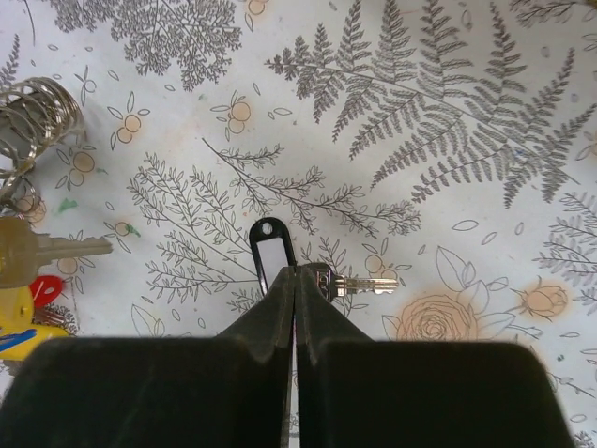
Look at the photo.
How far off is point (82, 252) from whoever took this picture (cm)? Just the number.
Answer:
15.1
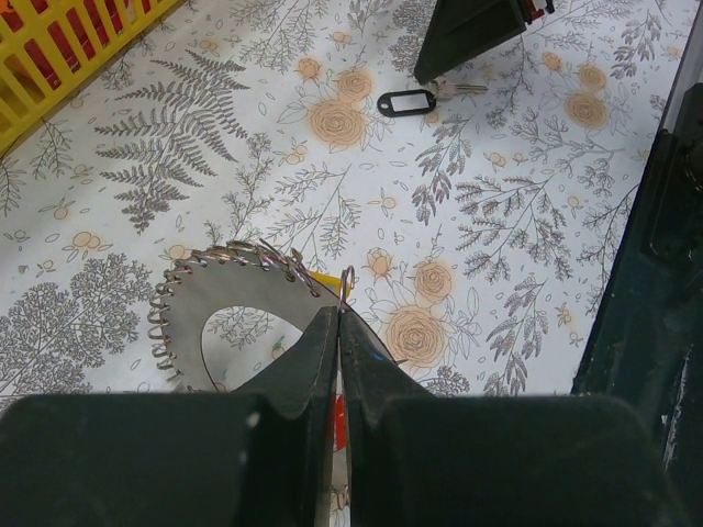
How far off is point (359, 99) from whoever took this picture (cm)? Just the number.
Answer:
34.1
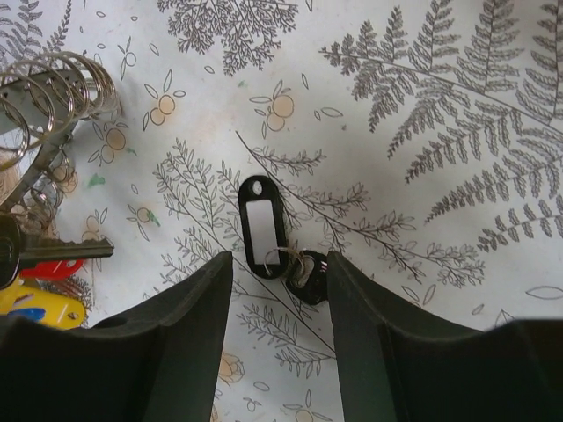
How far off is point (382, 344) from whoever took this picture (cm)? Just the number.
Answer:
6.5
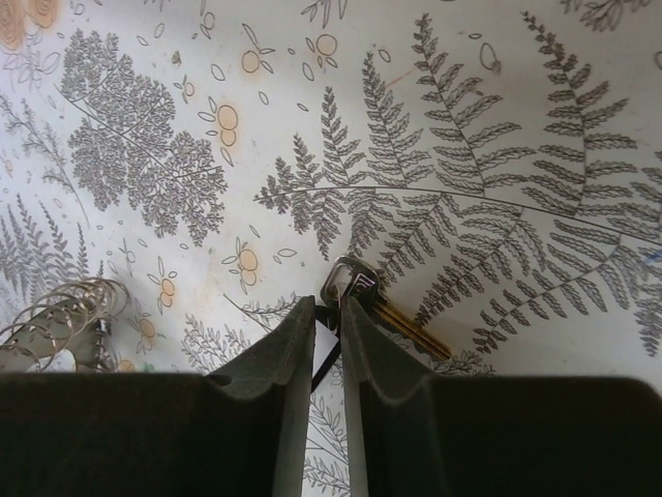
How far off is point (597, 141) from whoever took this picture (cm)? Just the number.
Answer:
10.5
